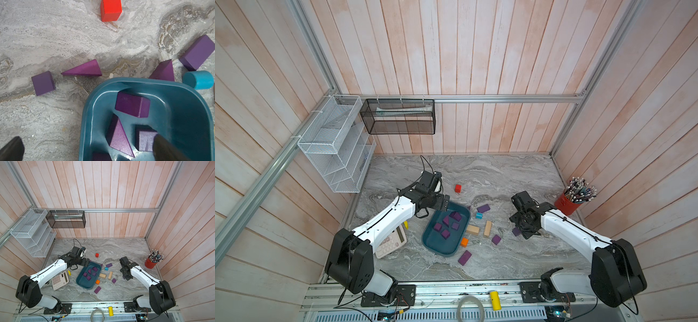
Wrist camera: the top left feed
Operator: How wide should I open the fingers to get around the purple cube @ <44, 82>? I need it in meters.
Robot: 0.031 meters, roughly.
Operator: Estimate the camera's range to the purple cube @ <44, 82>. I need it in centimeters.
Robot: Approximately 20.6 centimeters.
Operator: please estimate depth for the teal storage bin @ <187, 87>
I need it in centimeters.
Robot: The depth is 16.6 centimeters.
